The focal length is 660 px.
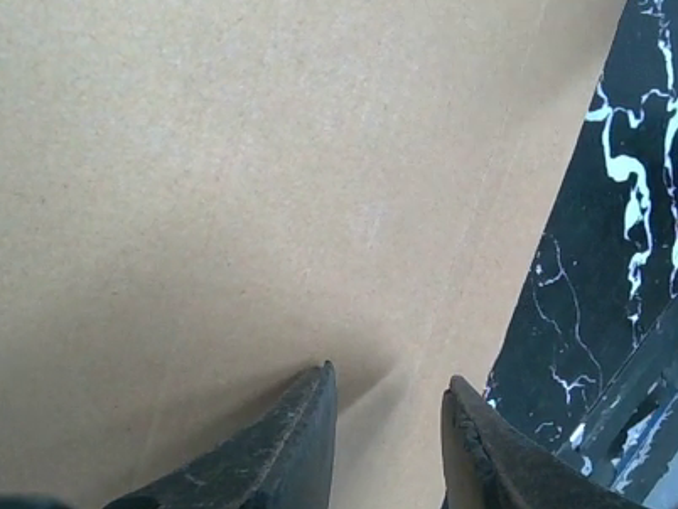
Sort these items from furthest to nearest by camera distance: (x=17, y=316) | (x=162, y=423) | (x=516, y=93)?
(x=516, y=93), (x=162, y=423), (x=17, y=316)

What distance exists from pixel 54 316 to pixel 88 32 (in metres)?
0.05

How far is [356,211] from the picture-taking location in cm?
15.4

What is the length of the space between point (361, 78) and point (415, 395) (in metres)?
0.09

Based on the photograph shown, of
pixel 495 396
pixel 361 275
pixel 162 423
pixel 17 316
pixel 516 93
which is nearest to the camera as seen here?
pixel 17 316

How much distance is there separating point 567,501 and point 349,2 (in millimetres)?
108

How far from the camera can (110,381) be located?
0.13 m

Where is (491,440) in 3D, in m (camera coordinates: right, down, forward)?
(0.023, 0.028, 0.096)

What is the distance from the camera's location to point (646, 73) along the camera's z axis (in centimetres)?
27.7

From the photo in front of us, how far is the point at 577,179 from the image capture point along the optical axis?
0.26 m

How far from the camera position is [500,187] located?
0.18m

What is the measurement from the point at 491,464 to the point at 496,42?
0.390ft

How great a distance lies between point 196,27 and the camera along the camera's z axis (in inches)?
4.82

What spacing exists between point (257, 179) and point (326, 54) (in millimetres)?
30

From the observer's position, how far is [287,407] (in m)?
0.12

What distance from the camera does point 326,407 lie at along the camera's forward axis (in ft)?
0.43

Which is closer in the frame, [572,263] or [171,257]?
[171,257]

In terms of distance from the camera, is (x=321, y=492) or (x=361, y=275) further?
(x=361, y=275)

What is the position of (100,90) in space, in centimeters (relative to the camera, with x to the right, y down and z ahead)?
(-3.9, -2.7, 11.5)

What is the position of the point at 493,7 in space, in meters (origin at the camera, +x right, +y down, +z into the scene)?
(0.039, -0.061, 0.167)

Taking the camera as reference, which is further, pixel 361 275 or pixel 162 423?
pixel 361 275

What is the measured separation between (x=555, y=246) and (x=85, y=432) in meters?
0.20

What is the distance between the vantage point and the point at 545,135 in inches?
7.58
